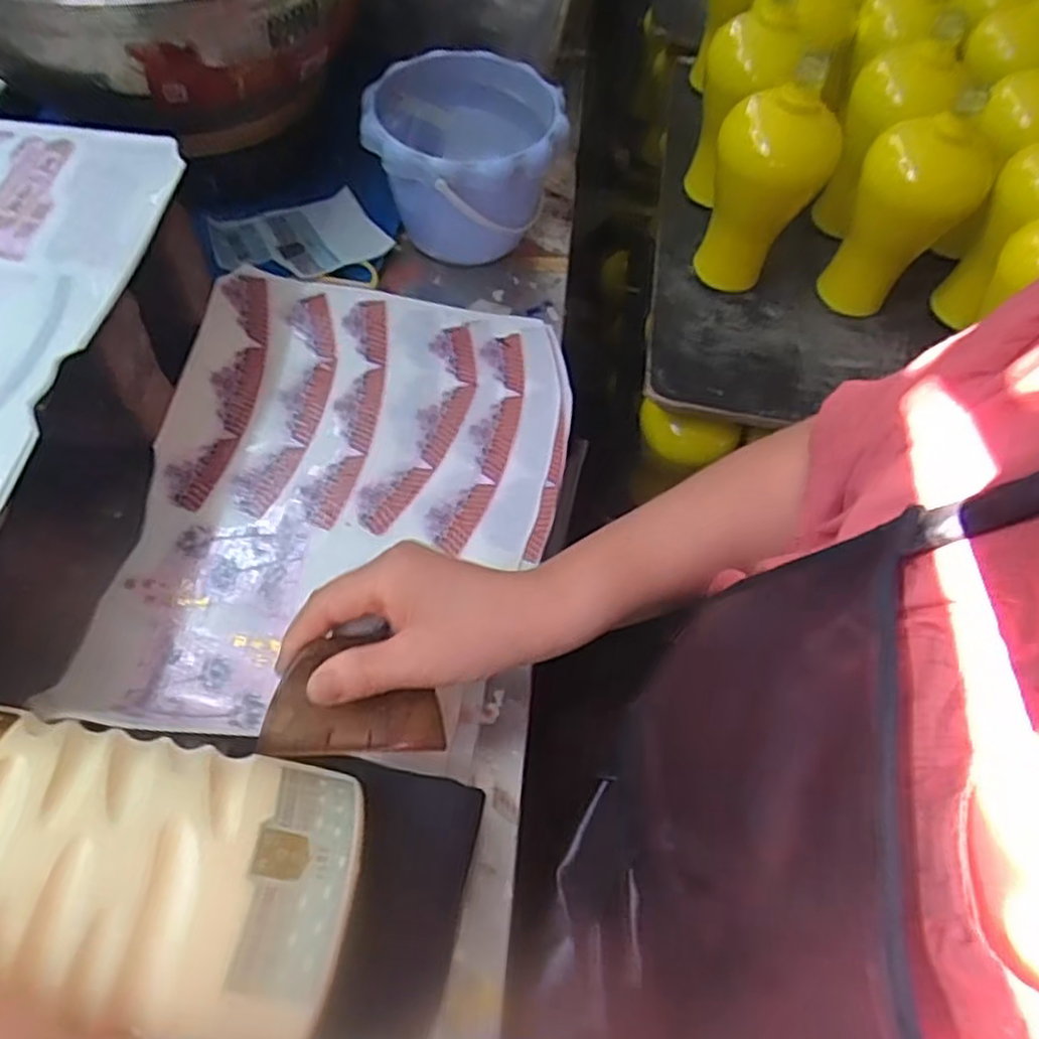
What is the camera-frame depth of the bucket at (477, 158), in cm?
60.7
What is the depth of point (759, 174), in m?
0.62
